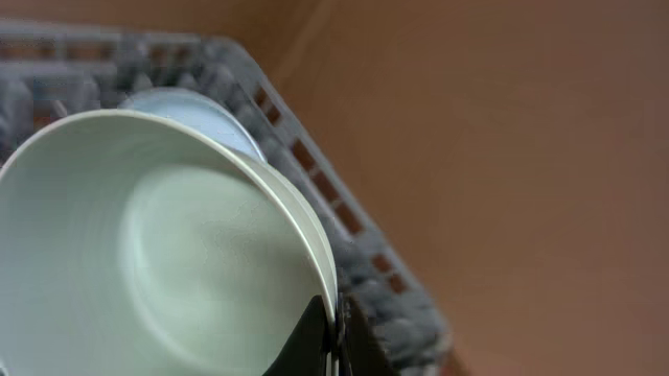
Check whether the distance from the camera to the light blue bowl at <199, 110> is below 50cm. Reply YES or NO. YES
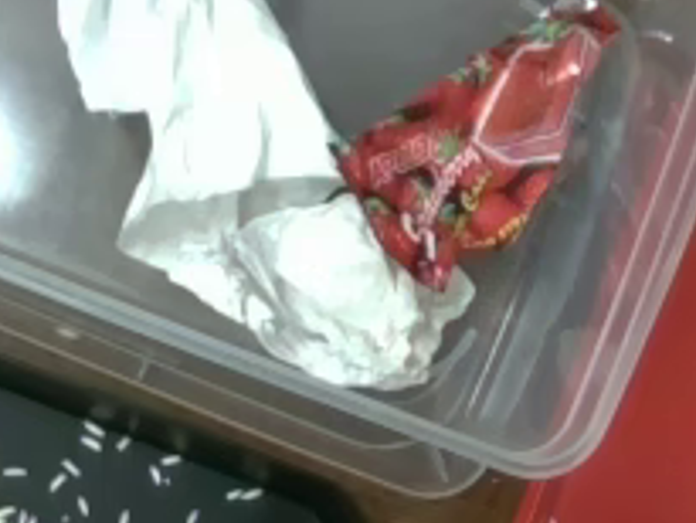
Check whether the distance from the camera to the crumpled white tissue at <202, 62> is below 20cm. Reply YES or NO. NO
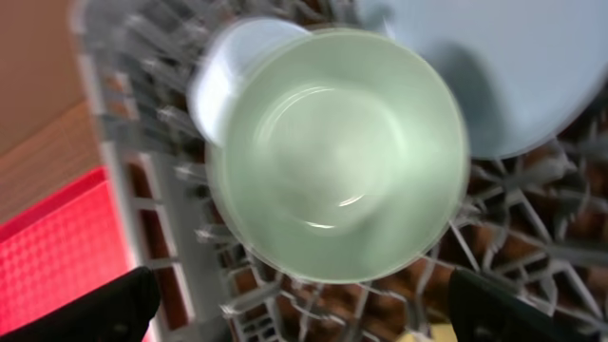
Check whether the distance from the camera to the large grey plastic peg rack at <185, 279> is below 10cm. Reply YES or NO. NO
